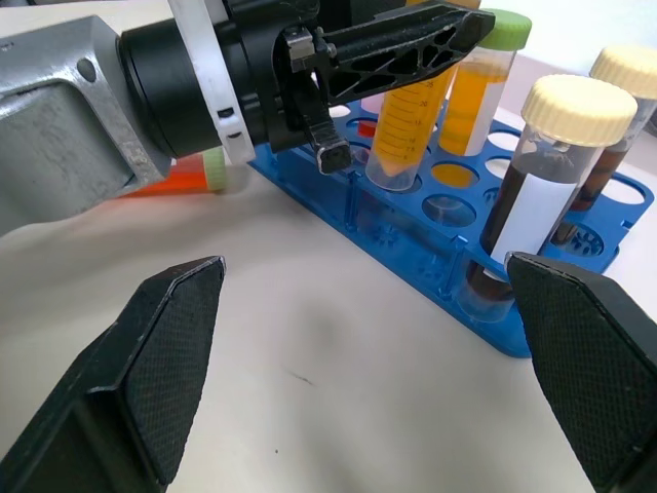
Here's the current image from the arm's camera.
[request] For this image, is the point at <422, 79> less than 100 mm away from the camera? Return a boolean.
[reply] false
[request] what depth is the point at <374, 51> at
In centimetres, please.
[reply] Its depth is about 13.8 cm.
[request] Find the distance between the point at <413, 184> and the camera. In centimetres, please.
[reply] It's roughly 23.2 cm from the lens.
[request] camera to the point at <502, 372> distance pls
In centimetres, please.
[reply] That's 18.7 cm.
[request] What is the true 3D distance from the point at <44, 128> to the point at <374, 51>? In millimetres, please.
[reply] They're about 107 mm apart.
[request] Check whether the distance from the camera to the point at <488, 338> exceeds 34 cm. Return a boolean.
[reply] false
